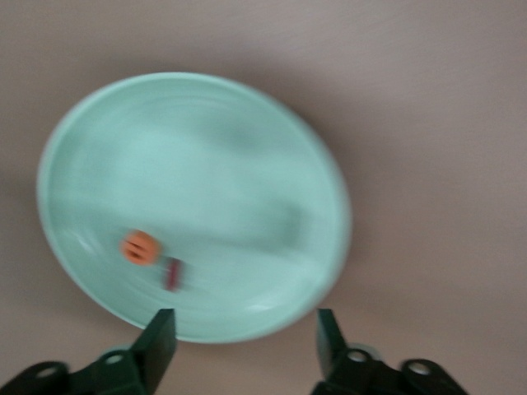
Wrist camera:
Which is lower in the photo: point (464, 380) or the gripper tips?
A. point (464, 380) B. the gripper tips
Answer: A
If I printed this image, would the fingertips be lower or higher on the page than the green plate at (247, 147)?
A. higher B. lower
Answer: B
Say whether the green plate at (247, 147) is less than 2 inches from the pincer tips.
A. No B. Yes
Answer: A
